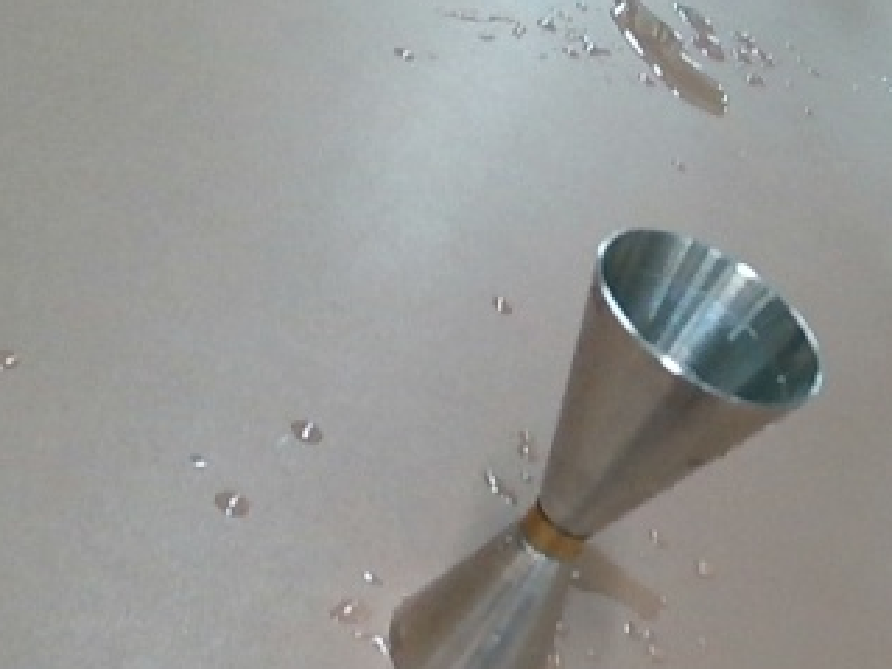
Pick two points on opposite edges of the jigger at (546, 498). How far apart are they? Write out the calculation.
Real size ≈ 12.6 cm
Endpoints: (395, 666), (751, 271)
Size in pixels = sqrt((751 - 395)^2 + (666 - 271)^2) = 532 px
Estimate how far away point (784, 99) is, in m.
0.68
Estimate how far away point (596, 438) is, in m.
0.21
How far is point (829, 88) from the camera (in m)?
0.74
